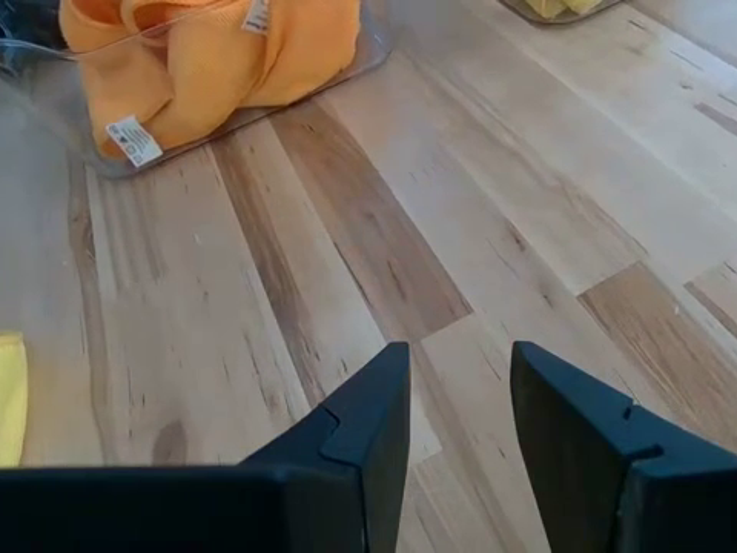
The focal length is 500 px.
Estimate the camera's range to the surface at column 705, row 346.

19.9 centimetres

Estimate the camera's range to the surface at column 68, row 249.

33.7 centimetres

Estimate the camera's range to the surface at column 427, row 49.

36.8 centimetres

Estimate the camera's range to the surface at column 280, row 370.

24.7 centimetres

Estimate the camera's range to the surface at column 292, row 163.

33.2 centimetres

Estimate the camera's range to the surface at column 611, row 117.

28.6 centimetres

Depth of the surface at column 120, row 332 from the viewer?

28.7 centimetres

